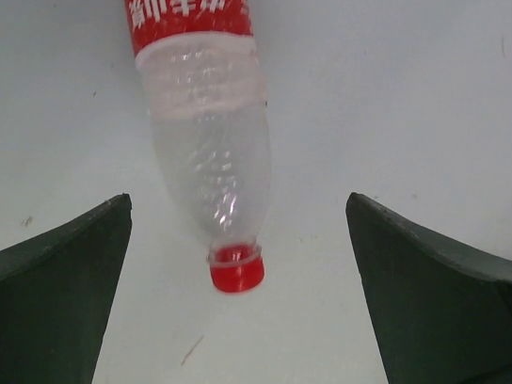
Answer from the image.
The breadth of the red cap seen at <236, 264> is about 3.0 centimeters.
